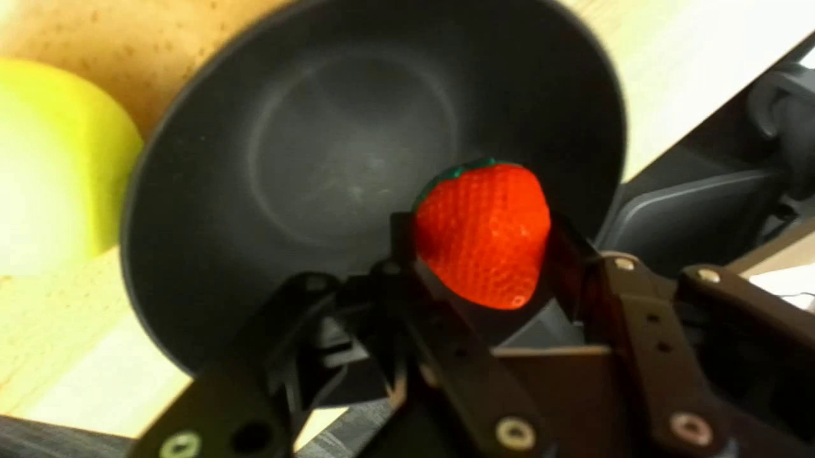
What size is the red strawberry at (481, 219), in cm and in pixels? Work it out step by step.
True span ≈ 4.6 cm
Edge pixels: (465, 297), (494, 163)
Span in the image = sqrt((494 - 465)^2 + (297 - 163)^2) = 137 px
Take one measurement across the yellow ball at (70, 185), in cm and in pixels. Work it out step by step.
True span ≈ 5.4 cm
Edge pixels: (70, 74), (70, 264)
Span in the image = 264 - 74 = 190 px
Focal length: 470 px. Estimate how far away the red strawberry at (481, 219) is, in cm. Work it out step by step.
Depth = focal length * true span / span in the image = 470 * 4.6 / 137 = 15.8 cm
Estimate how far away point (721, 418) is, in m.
0.070
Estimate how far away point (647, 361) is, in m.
0.081
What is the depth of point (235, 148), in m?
0.177
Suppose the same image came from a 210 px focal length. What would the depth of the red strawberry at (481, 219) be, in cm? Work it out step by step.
Depth = focal length * true span / span in the image = 210 * 4.6 / 137 = 7.1 cm
